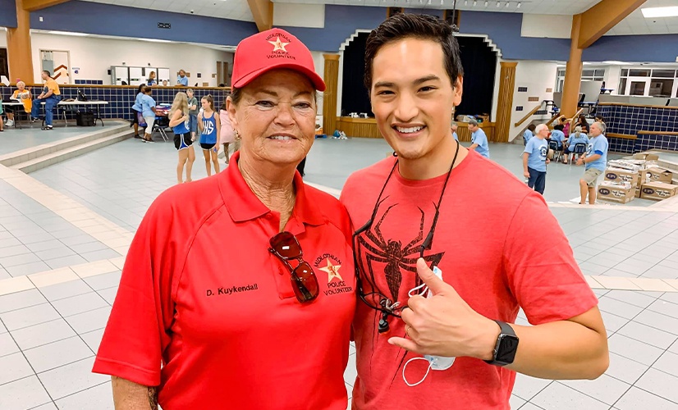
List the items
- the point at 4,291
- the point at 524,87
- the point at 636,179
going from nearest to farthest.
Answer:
the point at 4,291 → the point at 636,179 → the point at 524,87

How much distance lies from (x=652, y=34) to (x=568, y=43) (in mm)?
2651

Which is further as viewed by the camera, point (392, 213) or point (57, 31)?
point (57, 31)

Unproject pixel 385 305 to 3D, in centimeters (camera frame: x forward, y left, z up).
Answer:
(138, -13, -28)

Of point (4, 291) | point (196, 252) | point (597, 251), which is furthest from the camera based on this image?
point (597, 251)

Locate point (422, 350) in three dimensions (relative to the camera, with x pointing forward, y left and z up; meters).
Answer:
(1.11, -0.19, -0.33)

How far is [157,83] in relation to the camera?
771 inches

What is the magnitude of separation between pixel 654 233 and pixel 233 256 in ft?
23.7

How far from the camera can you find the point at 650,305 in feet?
14.6

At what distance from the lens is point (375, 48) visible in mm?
1390

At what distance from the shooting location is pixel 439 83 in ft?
4.31

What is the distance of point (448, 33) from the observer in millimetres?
1337

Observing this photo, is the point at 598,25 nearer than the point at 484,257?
No

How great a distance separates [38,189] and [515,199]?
8.18 metres

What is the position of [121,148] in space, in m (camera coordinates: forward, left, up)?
(12.87, 5.72, 1.48)

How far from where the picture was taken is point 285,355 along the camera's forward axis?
1.26 m

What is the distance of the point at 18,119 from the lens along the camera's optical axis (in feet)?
49.8

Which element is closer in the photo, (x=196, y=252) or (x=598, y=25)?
(x=196, y=252)

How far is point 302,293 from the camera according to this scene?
4.14ft

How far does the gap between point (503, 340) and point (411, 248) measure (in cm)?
36

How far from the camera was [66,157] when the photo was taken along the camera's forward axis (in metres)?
10.9

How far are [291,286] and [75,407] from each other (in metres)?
2.20

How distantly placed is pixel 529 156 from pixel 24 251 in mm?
7196
